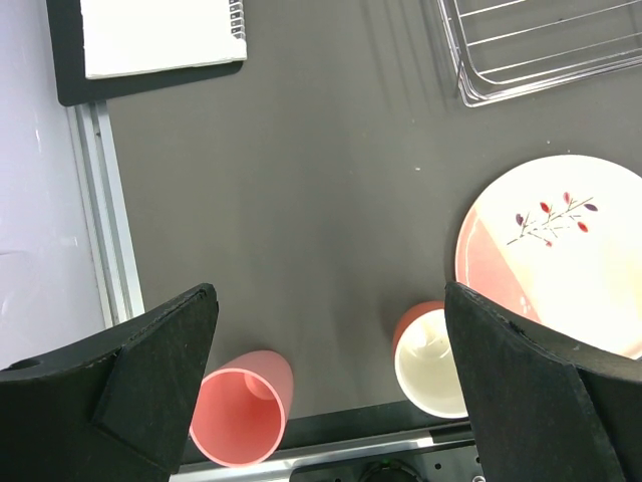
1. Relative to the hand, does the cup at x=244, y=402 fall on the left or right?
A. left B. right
A.
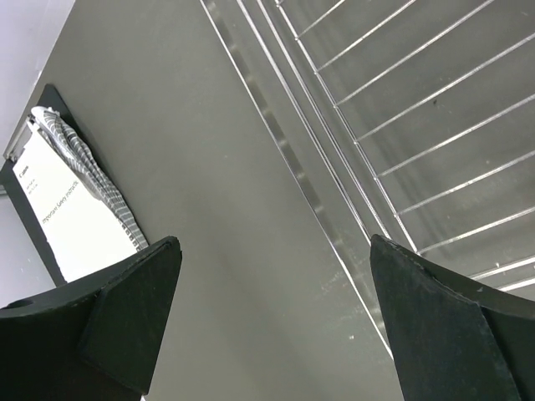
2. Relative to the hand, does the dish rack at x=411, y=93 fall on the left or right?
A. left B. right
B.
